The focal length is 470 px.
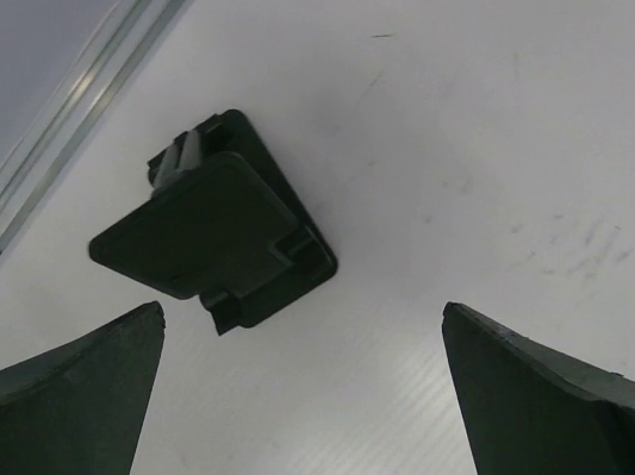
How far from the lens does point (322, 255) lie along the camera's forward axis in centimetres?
25.0

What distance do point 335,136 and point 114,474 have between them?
0.21 meters

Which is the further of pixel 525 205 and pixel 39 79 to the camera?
pixel 39 79

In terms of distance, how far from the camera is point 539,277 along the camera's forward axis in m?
0.26

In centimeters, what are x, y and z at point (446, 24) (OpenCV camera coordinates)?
(7.3, -12.0, 27.0)

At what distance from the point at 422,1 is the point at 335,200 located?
0.404ft

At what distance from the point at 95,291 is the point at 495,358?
0.26 m

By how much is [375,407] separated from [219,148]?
17.7cm

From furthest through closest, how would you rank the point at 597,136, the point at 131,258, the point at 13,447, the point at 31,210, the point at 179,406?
the point at 31,210 → the point at 179,406 → the point at 597,136 → the point at 131,258 → the point at 13,447

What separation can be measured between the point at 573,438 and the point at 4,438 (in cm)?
9.1

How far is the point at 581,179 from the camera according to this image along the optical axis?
25.9cm

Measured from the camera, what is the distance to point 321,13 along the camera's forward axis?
27.9 centimetres

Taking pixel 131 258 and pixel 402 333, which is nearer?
pixel 131 258

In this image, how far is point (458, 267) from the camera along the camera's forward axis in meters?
0.27

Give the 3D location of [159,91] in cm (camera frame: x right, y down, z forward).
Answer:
(-9.8, -9.0, 29.0)

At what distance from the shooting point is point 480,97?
26.7 cm

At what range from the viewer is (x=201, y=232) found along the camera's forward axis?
18.6cm

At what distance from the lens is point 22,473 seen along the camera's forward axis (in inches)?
2.90

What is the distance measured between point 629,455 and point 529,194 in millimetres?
219

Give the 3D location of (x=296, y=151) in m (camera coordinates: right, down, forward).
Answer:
(-0.013, -0.050, 0.278)

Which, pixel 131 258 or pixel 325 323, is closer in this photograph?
pixel 131 258

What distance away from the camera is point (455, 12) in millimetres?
270

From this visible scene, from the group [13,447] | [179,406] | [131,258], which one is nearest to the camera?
[13,447]
